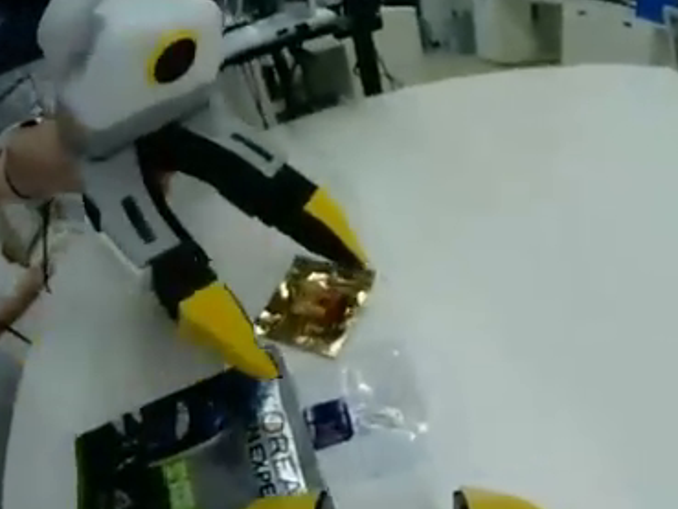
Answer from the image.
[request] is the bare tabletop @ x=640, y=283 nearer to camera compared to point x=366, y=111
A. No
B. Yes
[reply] B
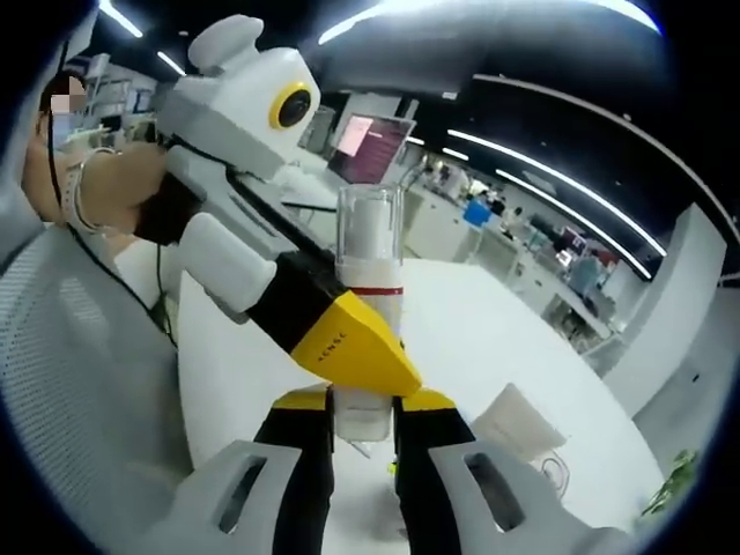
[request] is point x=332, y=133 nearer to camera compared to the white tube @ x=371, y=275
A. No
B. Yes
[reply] A
